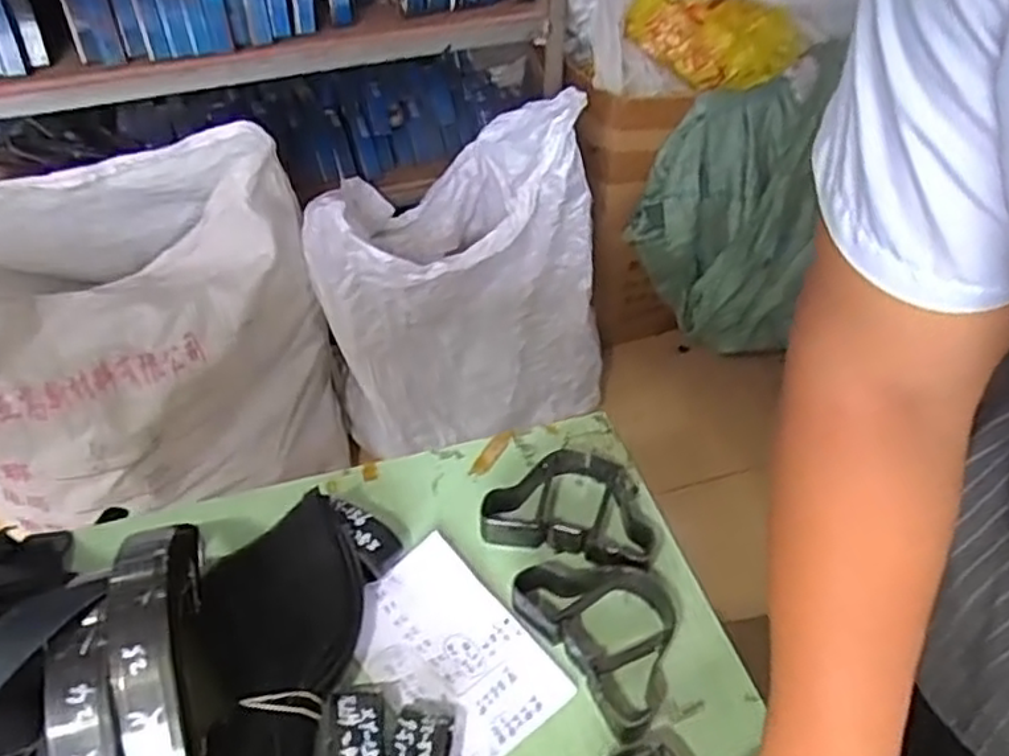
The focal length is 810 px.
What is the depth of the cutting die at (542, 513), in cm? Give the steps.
Endpoints: (481, 504), (658, 538)
True span ≈ 14.0 cm
Apparent span = √((658 - 481)² + (538 - 504)²) = 180 px
Depth = focal length × true span / apparent span = 810 × 14.0 / 180 = 63.0 cm
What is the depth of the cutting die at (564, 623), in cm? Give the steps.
Endpoints: (522, 570), (649, 728)
True span ≈ 13.9 cm
Apparent span = √((649 - 522)² + (728 - 570)²) = 203 px
Depth = focal length × true span / apparent span = 810 × 13.9 / 203 = 55.5 cm
